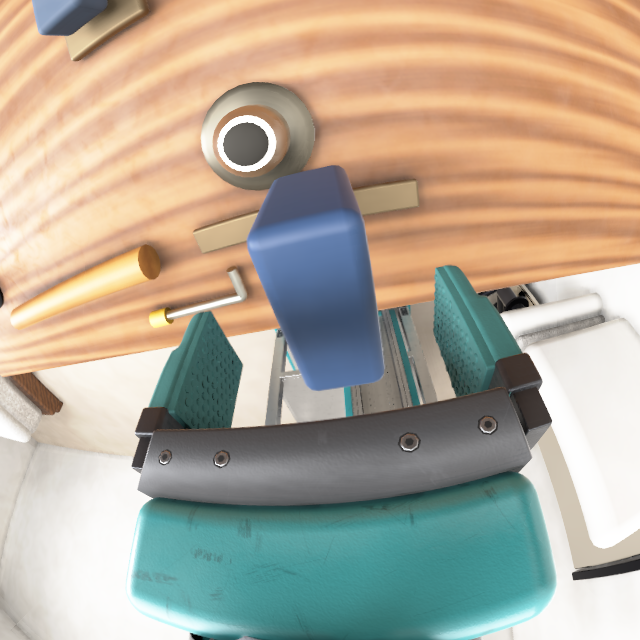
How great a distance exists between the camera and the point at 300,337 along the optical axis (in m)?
0.15

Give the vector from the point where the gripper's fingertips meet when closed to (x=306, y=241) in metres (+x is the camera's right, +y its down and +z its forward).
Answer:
(-0.008, -0.031, -0.017)

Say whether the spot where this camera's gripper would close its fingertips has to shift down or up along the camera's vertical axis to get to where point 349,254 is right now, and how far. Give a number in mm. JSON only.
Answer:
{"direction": "up", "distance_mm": 27}

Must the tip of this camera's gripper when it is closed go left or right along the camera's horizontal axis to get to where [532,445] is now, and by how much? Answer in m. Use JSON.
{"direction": "right", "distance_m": 0.056}

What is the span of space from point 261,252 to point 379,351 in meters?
0.08

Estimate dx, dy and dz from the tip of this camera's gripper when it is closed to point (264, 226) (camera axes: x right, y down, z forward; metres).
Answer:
(-0.025, -0.039, -0.015)

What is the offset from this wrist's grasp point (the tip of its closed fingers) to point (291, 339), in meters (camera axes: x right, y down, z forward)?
(-0.017, 0.009, 0.019)

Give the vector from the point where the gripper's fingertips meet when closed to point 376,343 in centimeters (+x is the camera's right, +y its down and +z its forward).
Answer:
(2.6, 1.1, 2.3)

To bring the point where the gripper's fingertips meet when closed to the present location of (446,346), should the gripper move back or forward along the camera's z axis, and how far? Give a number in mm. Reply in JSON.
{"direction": "back", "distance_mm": 19}

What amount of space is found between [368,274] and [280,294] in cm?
3.9

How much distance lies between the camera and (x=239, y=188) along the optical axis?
257mm

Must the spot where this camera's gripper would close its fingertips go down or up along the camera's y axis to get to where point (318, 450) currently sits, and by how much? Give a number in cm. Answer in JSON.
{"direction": "down", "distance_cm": 2.7}

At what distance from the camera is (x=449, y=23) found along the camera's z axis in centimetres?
14.8

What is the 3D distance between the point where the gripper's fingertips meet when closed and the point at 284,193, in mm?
70

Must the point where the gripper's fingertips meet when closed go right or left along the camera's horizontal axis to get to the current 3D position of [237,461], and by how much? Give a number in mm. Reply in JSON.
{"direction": "left", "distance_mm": 22}

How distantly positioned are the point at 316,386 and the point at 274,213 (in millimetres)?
101

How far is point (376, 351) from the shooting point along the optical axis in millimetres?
158

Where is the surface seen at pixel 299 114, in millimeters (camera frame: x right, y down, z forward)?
(-17, -166, 204)

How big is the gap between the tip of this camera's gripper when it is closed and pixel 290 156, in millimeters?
172

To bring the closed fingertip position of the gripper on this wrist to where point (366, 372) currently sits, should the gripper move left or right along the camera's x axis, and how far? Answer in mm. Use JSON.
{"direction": "right", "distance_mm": 23}
